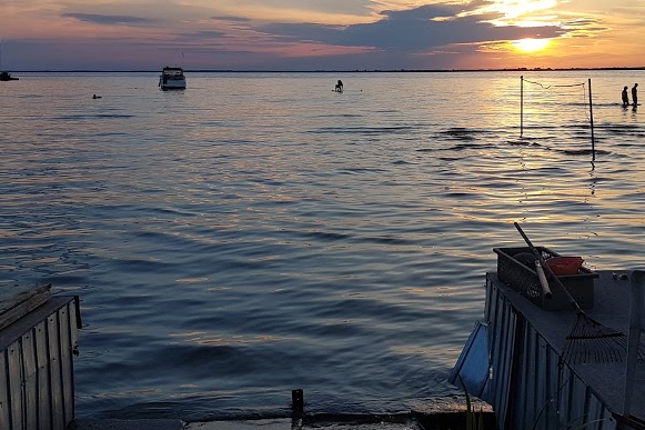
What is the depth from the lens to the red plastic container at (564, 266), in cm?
733.6
